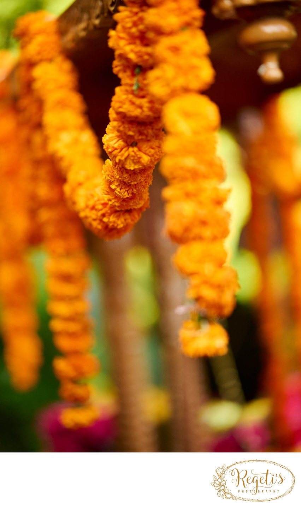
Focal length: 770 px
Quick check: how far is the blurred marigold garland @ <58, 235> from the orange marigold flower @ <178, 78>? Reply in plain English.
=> The blurred marigold garland @ <58, 235> and the orange marigold flower @ <178, 78> sit about 35.1cm from each other.
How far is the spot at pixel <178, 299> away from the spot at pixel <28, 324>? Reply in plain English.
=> The spot at pixel <28, 324> lies at a distance from the spot at pixel <178, 299> of about 25.3cm.
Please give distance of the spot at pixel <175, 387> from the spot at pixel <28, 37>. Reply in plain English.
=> The vector from the spot at pixel <175, 387> to the spot at pixel <28, 37> has a length of 64.6cm.
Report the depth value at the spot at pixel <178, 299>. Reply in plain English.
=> In this image, the depth of the spot at pixel <178, 299> is roughly 127.8cm.
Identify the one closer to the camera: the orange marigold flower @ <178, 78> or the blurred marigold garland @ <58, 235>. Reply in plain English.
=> Looking at the orange marigold flower @ <178, 78> and the blurred marigold garland @ <58, 235>, what sits nearer the lens is the orange marigold flower.
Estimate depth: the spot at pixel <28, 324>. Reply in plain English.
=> From the viewpoint of this photo, the spot at pixel <28, 324> is 126.7cm away.
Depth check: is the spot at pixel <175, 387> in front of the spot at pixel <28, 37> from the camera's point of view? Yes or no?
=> No
